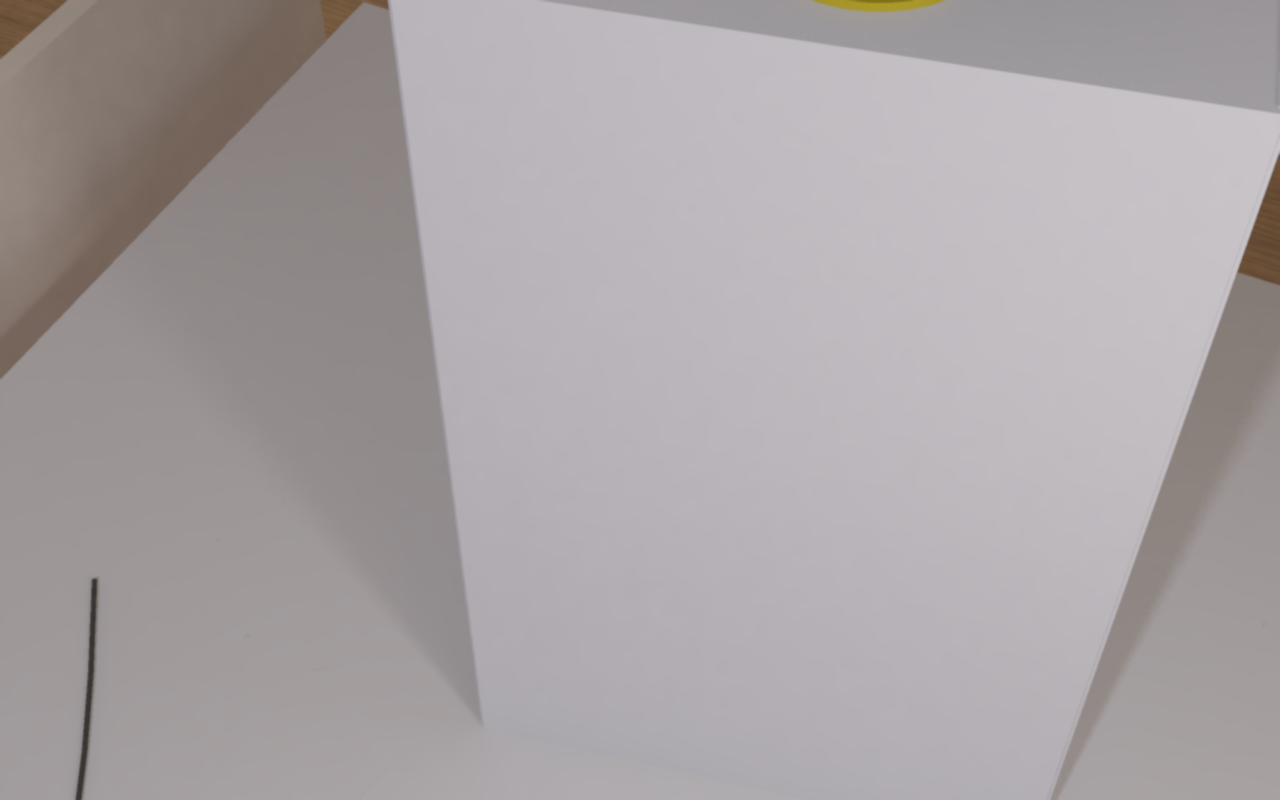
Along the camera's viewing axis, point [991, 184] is 673 millimeters out.
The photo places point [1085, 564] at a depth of 825 millimeters.
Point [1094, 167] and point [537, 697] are 513 millimeters apart.
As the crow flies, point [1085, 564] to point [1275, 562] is 394 millimeters.
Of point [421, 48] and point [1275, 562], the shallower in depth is point [421, 48].
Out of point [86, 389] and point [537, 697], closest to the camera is point [537, 697].
